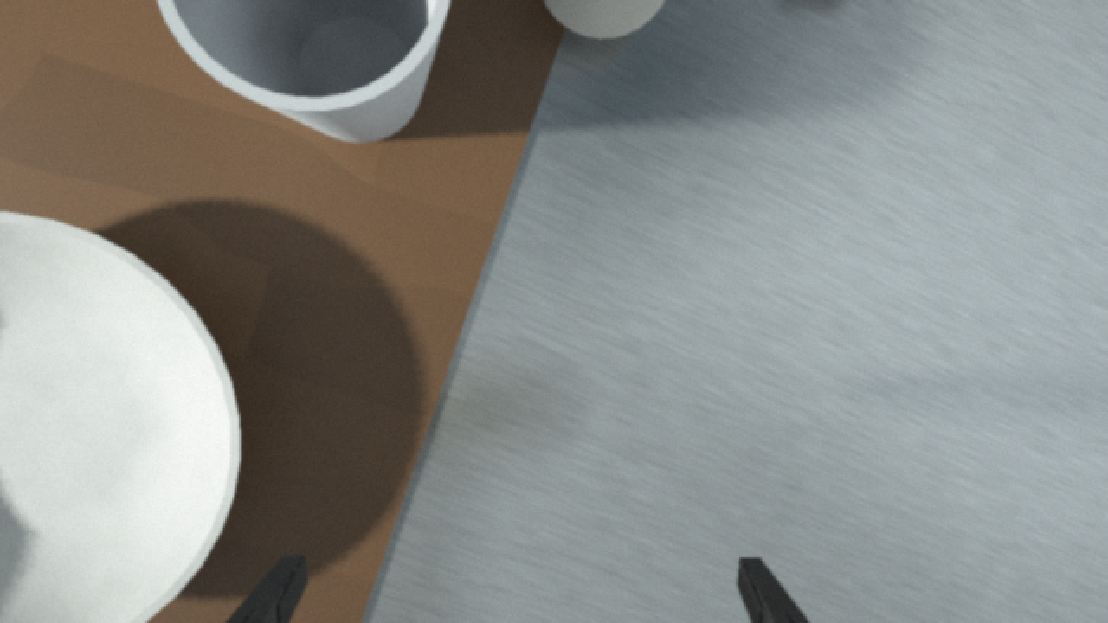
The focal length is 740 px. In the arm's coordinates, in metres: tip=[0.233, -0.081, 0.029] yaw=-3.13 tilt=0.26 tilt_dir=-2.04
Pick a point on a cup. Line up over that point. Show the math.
Cup: at (317, 56)
Spot straight below the gripper: (492, 448)
Offset right in the picture ~ -0.061 m
Offset up in the picture ~ 0.141 m
Picture right, in the arm's axes = (cos(yaw), sin(yaw)) = (cos(-3.13), sin(-3.13)) = (-1.000, -0.012)
Picture up, in the arm's axes = (-sin(yaw), cos(yaw)) = (0.012, -1.000)
Move = offset right * picture right + offset up * picture up = -0.061 * (-1.000, -0.012) + 0.141 * (0.012, -1.000) = (0.063, -0.140) m
Target = tip + move = (0.233, -0.081) + (0.063, -0.140) = (0.296, -0.221) m
Length of the move = sqrt(0.063**2 + (-0.140)**2) = 0.154 m
Lined up before the move (within 0.02 m)? 0.154 >= 0.02, so no
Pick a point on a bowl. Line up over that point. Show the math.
Bowl: at (104, 431)
Spot straight below the gripper: (492, 448)
Offset right in the picture ~ -0.133 m
Offset up in the picture ~ 0.011 m
Picture right, in the arm's axes = (cos(yaw), sin(yaw)) = (cos(-3.13), sin(-3.13)) = (-1.000, -0.012)
Picture up, in the arm's axes = (-sin(yaw), cos(yaw)) = (0.012, -1.000)
Move = offset right * picture right + offset up * picture up = -0.133 * (-1.000, -0.012) + 0.011 * (0.012, -1.000) = (0.133, -0.009) m
Target = tip + move = (0.233, -0.081) + (0.133, -0.009) = (0.366, -0.090) m
Length of the move = sqrt(0.133**2 + (-0.009)**2) = 0.133 m
Lined up before the move (within 0.02 m)? 0.133 >= 0.02, so no
